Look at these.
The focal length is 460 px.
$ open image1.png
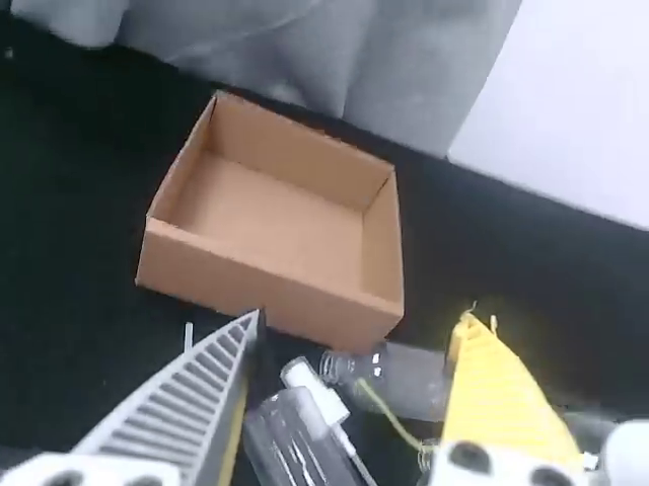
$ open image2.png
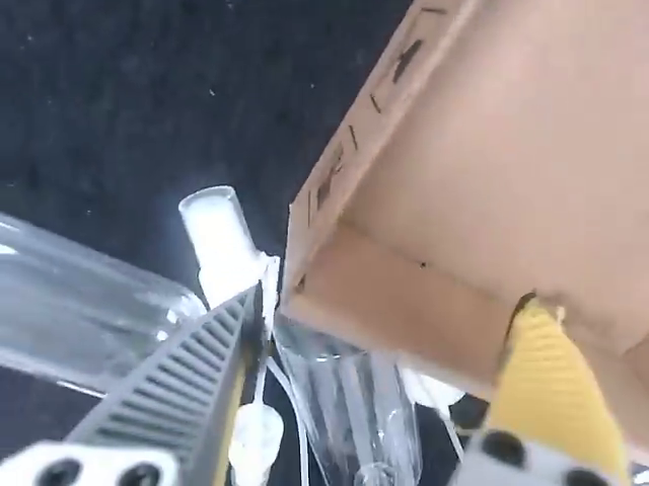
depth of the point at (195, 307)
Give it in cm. 16.6 cm
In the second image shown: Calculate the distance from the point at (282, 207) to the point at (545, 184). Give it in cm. 8.5 cm
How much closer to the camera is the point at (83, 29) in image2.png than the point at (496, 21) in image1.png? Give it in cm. 33.0 cm
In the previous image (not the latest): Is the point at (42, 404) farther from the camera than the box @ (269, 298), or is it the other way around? the box @ (269, 298)
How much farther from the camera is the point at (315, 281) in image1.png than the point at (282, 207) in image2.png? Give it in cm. 11.7 cm
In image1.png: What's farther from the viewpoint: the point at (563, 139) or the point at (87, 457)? the point at (563, 139)
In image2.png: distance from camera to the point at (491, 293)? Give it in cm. 16.8 cm
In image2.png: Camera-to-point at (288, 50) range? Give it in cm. 13.0 cm
